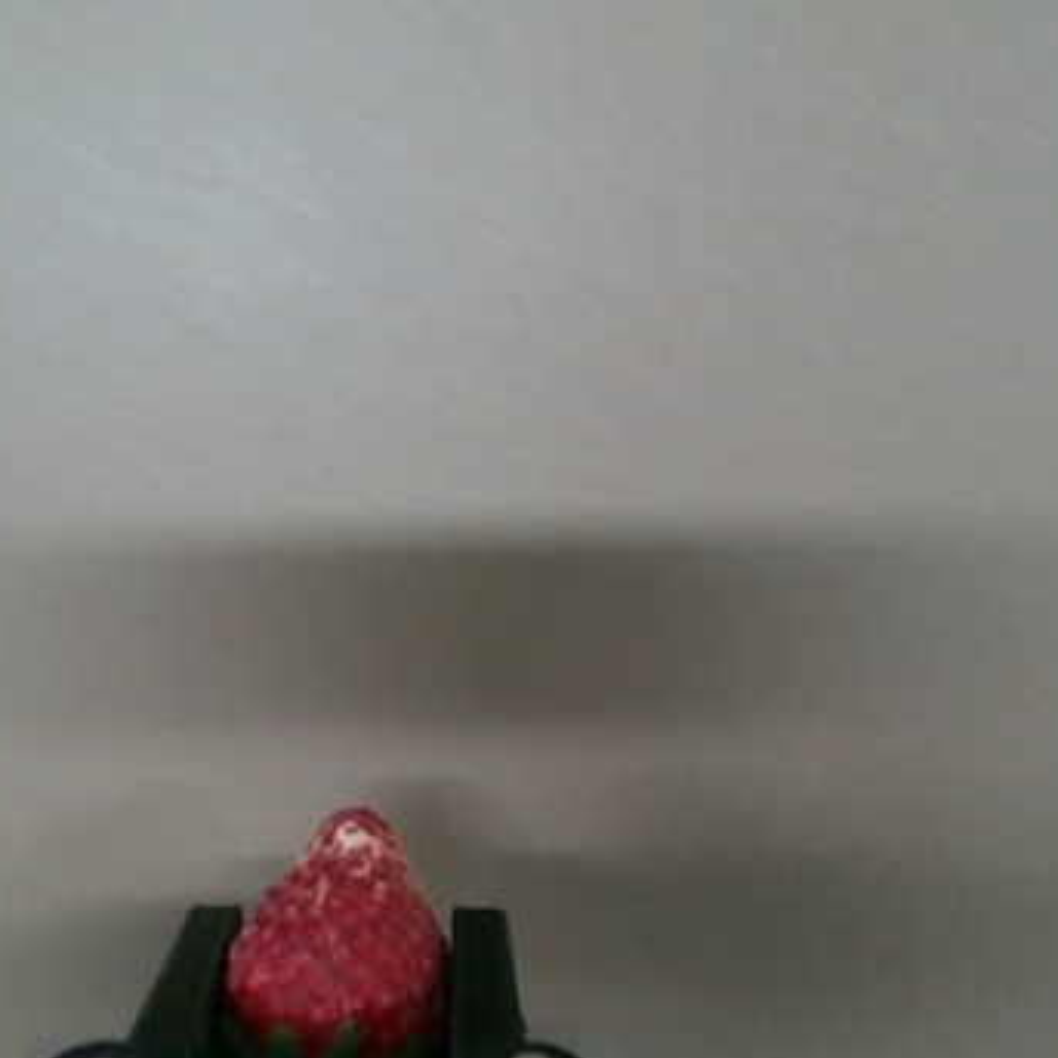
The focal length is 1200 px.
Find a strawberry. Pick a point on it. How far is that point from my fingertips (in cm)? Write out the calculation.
Where the fingertips would meet: pixel (341, 980), depth: about 16.4 cm
Strawberry: pixel (337, 960), depth: about 13.8 cm
Forward = object depth - fingertip depth = 13.8 - 16.4 = -2.6 cm
Right of the fingertips: about 0.1 cm
Down from the fingertips: about -1.2 cm
Total distance = sqrt(forward^2 + right^2 + down^2) = sqrt((-2.6)^2 + 0.1^2 + (-1.2)^2) = 2.9 cm
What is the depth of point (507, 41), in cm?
18.2
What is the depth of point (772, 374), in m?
0.188
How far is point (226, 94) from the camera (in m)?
0.182
